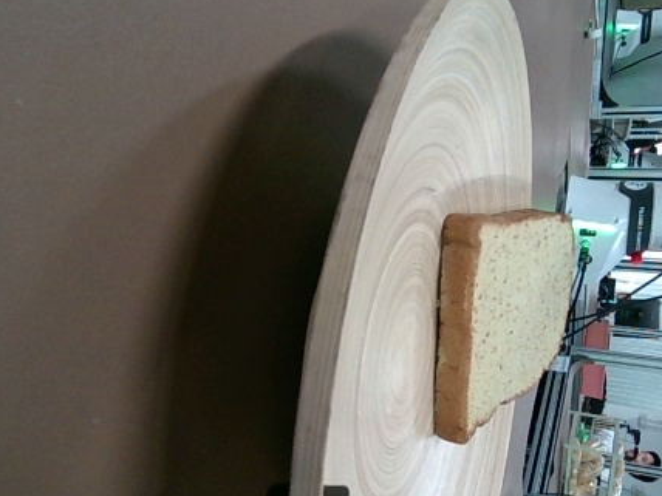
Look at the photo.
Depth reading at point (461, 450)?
329mm
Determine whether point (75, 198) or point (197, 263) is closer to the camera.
Point (75, 198)
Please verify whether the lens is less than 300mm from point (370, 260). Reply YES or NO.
YES
